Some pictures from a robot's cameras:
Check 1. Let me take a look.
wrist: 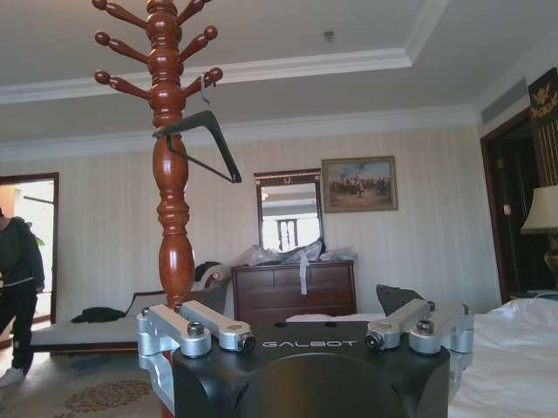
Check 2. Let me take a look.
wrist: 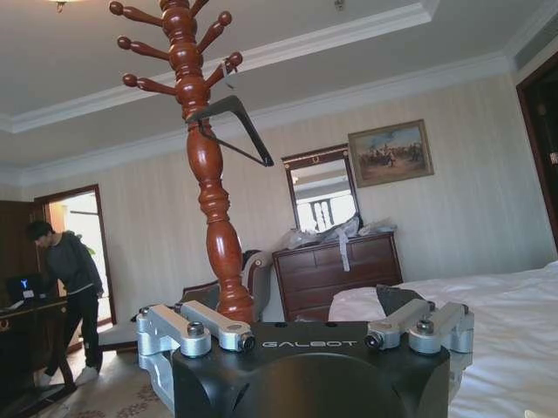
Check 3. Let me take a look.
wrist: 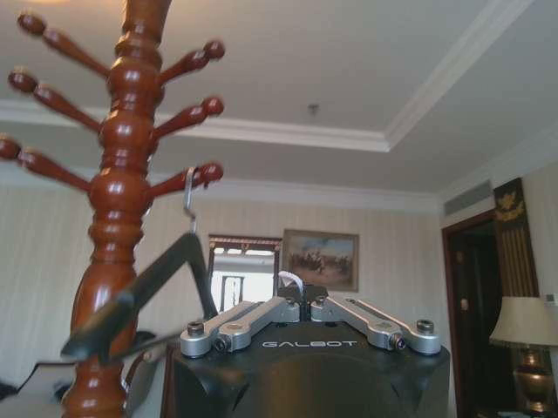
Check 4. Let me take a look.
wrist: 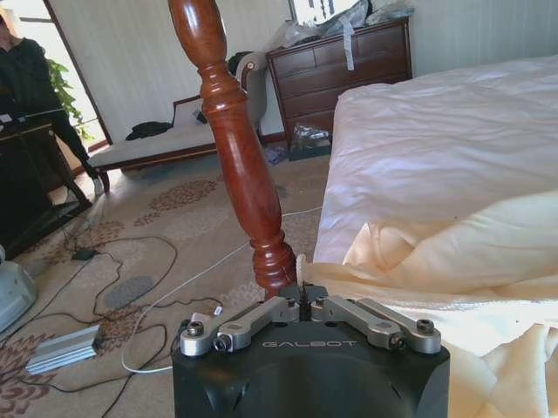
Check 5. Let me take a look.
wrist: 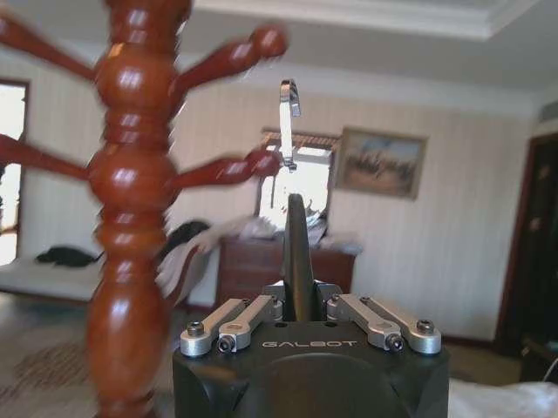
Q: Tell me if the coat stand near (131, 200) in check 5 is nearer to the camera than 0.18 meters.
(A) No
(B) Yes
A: A
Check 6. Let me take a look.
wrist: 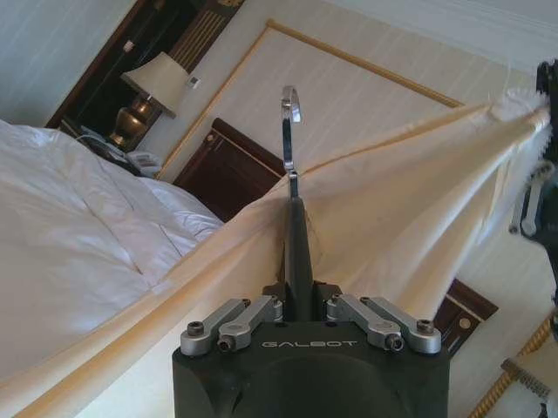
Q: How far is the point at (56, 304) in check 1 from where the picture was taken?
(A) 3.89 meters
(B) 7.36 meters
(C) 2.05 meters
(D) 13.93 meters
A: A
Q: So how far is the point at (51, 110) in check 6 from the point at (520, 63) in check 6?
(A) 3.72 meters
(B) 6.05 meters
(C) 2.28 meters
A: A
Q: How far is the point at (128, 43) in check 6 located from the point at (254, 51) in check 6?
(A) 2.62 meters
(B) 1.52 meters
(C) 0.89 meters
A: B
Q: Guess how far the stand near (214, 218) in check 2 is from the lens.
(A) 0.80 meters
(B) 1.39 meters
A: A
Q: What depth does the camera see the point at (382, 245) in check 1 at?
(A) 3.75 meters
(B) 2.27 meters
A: A
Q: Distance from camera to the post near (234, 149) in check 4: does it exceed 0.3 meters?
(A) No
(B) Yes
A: B
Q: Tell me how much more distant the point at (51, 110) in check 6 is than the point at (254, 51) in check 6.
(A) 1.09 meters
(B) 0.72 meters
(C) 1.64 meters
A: B
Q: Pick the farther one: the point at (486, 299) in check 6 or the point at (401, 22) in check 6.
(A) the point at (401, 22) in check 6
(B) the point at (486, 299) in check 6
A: A
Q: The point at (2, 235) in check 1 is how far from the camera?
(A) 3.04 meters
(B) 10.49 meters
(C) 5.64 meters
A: A
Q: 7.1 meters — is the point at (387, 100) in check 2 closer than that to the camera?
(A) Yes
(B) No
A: A
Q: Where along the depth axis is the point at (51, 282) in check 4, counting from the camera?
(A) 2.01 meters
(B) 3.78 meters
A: A
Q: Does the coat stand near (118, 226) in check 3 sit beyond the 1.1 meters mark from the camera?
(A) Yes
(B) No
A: B
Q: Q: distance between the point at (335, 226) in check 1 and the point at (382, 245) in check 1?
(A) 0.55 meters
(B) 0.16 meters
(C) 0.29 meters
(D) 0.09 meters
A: A
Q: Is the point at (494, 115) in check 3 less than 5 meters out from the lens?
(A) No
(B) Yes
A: B
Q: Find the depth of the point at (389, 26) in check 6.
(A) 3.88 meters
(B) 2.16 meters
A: B
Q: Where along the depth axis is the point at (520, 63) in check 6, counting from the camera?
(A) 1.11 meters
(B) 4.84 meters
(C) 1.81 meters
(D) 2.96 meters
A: C
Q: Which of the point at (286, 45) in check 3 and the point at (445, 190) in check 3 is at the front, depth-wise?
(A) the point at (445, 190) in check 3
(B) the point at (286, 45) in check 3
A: B
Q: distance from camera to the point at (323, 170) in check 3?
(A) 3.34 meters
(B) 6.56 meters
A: A
